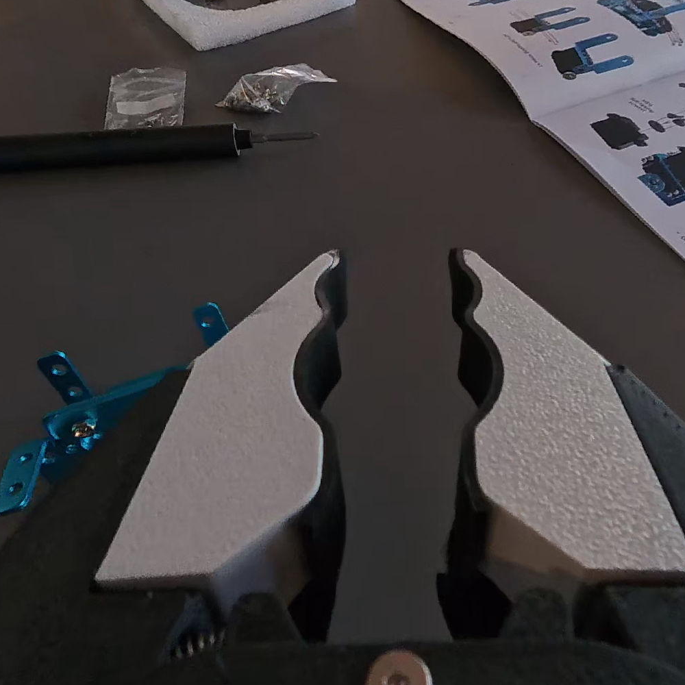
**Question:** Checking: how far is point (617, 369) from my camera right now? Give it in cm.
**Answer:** 9.0 cm

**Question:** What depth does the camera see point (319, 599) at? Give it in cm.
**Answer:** 16.3 cm

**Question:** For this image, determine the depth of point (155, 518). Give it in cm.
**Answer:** 7.5 cm

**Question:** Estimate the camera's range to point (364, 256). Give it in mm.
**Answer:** 234 mm

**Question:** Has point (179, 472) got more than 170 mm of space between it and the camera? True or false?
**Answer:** false

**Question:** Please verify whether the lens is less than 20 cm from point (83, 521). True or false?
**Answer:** true

